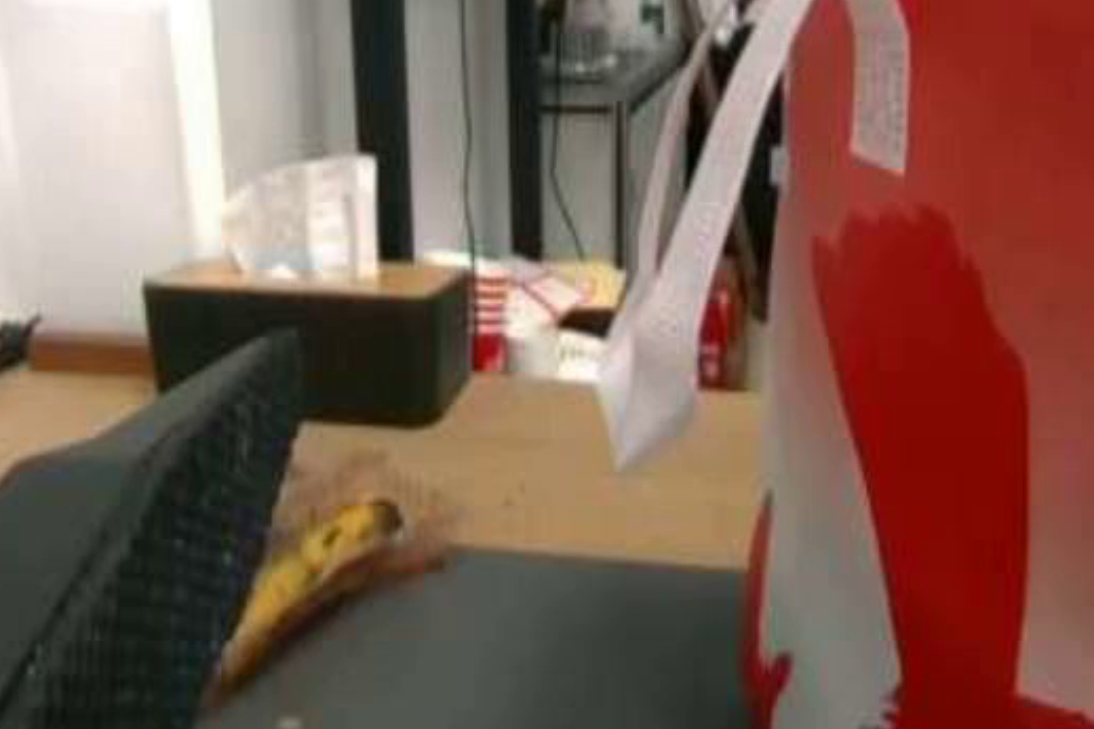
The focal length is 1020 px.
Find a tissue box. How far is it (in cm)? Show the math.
Position in the image: (384, 338)
Edge pixels: (151, 338), (467, 346)
Apparent size = sqrt((467 - 151)^2 + (346 - 338)^2) = 316 px
Physical size ≈ 23.8 cm
Depth = focal length * physical size / apparent size = 1020 * 23.8 / 316 = 76.8 cm
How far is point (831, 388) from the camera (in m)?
0.28
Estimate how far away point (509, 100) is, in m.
1.47
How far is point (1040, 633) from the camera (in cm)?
19.4
